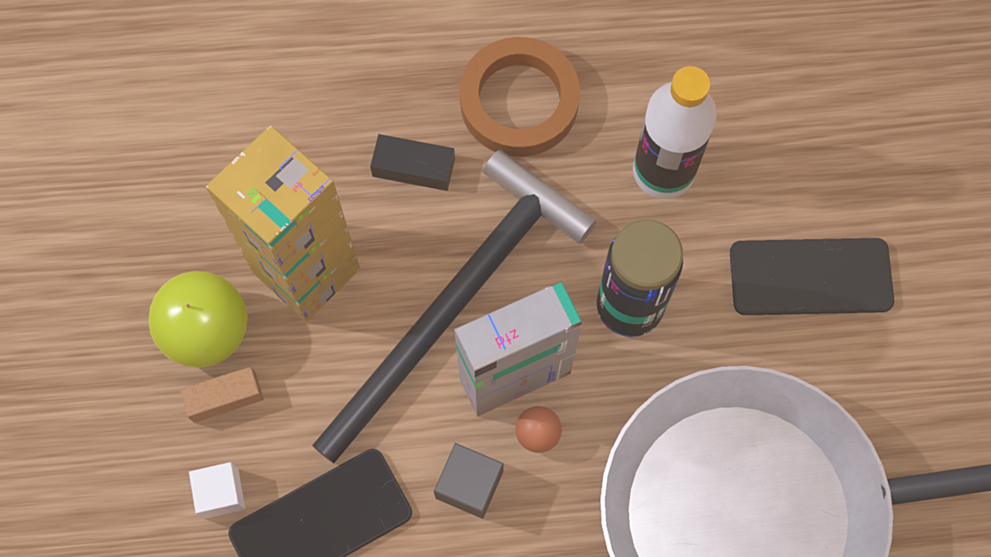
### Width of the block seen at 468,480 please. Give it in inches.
1.8

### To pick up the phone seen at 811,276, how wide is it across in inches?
2.7

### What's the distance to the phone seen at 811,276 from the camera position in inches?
48.6

